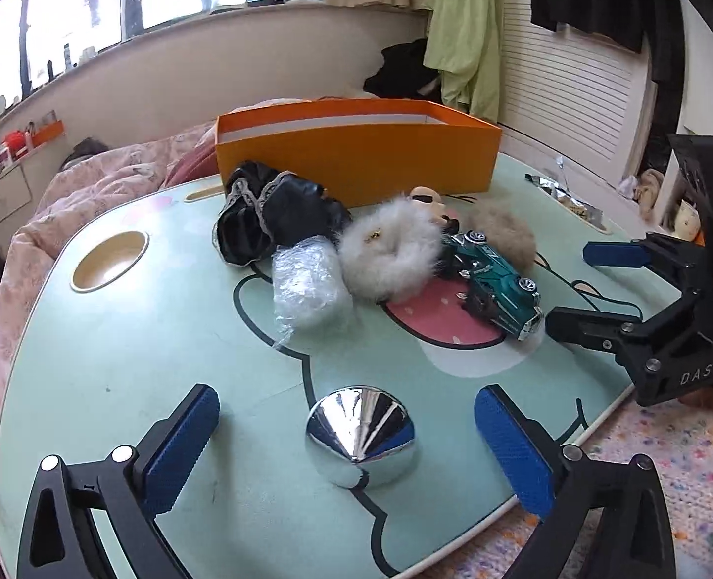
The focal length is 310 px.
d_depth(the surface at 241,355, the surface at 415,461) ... 3 centimetres
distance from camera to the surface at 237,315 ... 14 centimetres
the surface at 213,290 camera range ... 16 centimetres
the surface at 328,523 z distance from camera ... 8 centimetres
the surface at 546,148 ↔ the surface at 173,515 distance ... 119 centimetres
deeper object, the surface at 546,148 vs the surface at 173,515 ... The surface at 546,148
